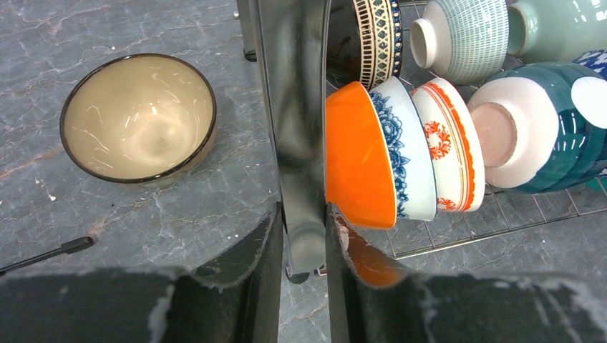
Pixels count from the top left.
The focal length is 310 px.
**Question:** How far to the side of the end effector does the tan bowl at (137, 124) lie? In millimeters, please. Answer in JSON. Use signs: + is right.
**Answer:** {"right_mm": -171}

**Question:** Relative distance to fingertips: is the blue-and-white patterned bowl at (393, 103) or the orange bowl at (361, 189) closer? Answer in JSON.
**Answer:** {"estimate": "orange bowl"}

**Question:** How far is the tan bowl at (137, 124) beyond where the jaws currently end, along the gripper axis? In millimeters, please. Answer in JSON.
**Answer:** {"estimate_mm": 158}

